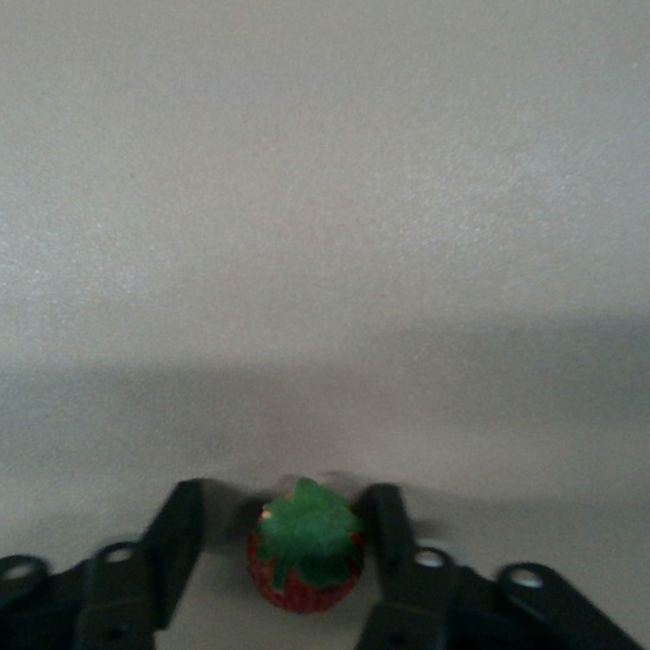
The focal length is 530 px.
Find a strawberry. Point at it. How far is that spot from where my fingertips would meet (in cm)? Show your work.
Where the fingertips would meet: at (288, 529), depth ≈ 16.4 cm
Strawberry: at (306, 545), depth ≈ 13.3 cm
Forward = object depth - fingertip depth = 13.3 - 16.4 = -3.1 cm
Right of the fingertips ≈ 0.7 cm
Down from the fingertips ≈ -0.8 cm
Total distance = √(forward² + right² + down²) = √((-3.1)² + 0.7² + (-0.8)²) = 3.3 cm
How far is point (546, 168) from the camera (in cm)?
14.7
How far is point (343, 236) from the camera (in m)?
0.148
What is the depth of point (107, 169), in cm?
14.8
